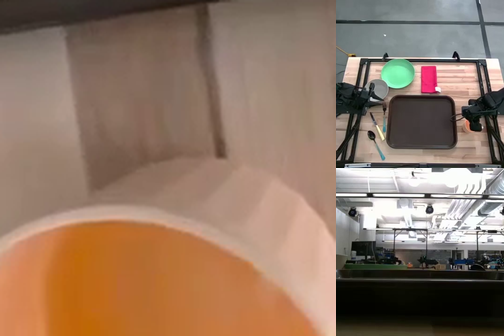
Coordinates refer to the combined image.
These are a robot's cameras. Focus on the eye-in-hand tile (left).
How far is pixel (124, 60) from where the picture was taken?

8 inches.

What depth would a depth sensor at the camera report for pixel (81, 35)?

8 inches.

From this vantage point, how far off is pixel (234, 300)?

8 inches.

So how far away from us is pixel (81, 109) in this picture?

8 inches.

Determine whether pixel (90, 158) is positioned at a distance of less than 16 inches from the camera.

Yep.

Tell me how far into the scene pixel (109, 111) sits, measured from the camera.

8 inches.

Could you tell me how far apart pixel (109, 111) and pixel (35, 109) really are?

1 inch.

